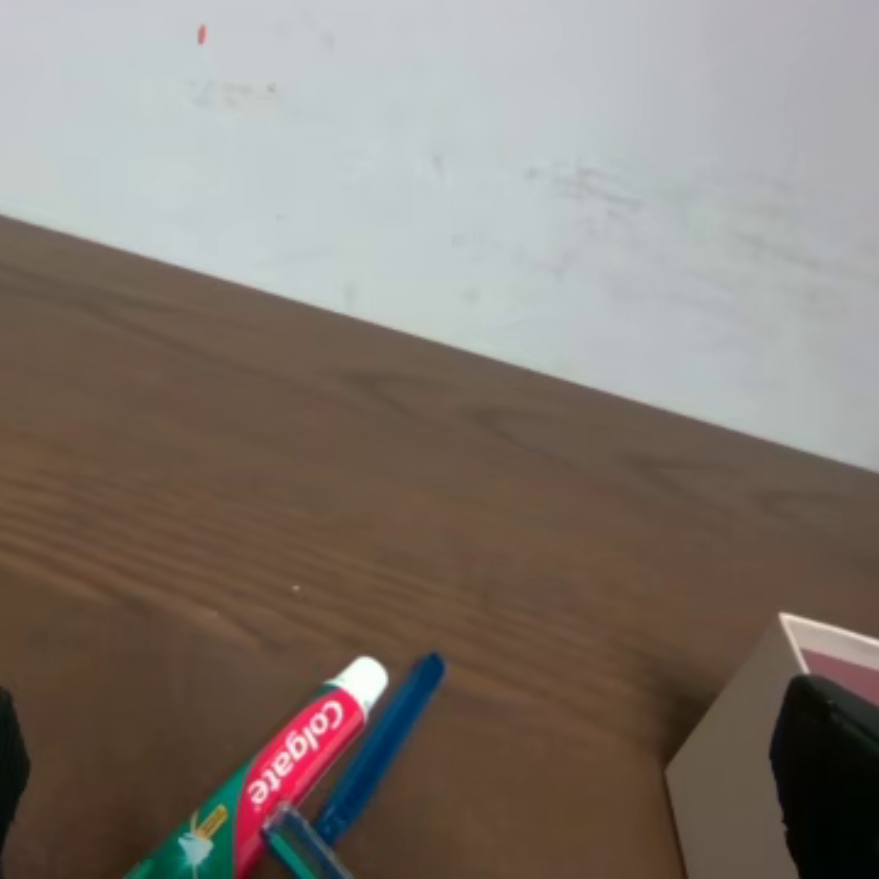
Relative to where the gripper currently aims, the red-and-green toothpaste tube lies 0.030 meters to the left and 0.138 meters down.
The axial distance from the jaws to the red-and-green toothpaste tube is 0.110 meters.
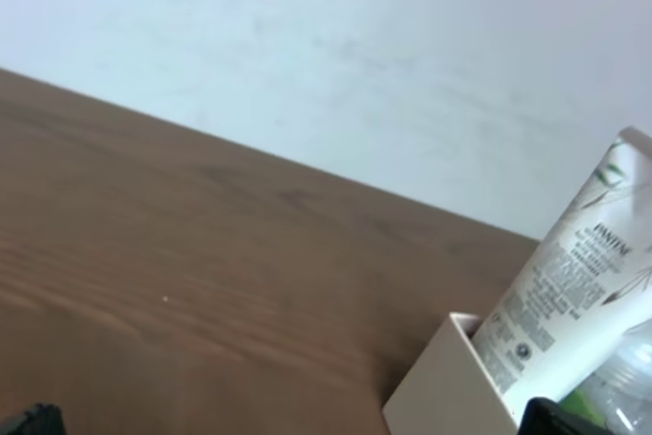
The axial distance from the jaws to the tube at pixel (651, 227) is 0.109 meters.
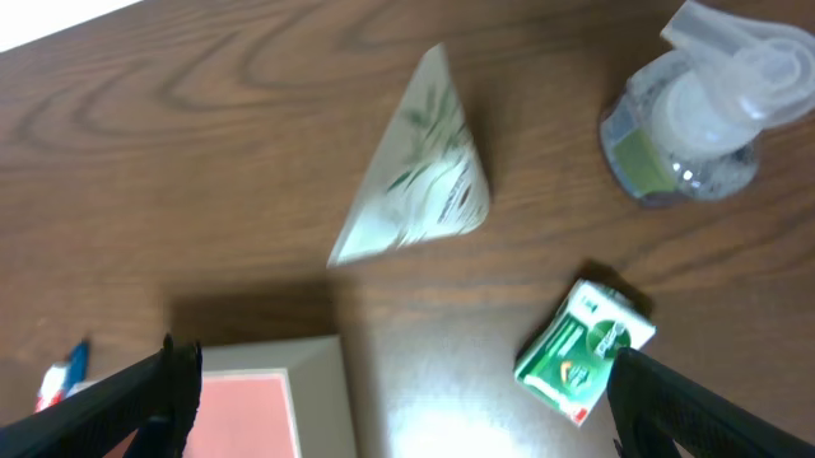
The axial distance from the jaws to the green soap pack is 0.150 meters.
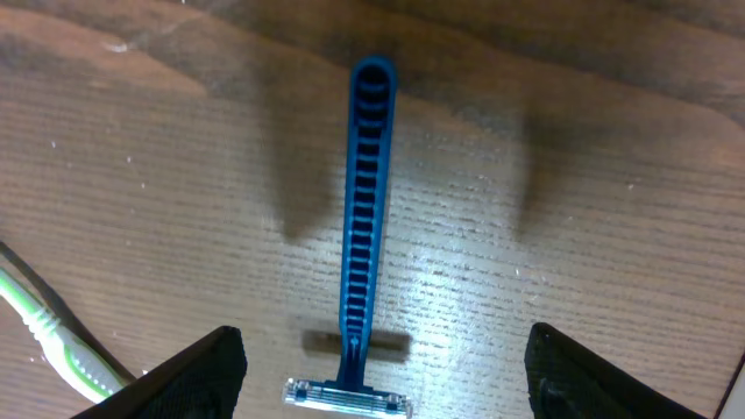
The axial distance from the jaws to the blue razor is 0.017 meters.
